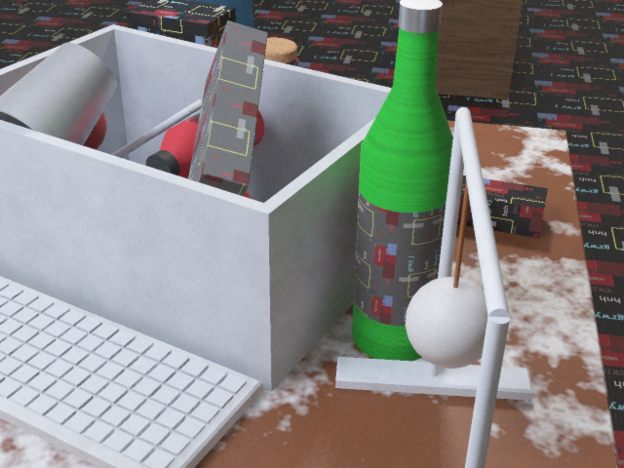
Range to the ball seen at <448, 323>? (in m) 0.561 meters
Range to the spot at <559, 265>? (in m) 0.865 meters
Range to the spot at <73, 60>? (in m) 0.762 meters
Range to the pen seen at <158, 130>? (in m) 0.850 meters
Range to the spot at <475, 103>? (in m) 2.727 meters
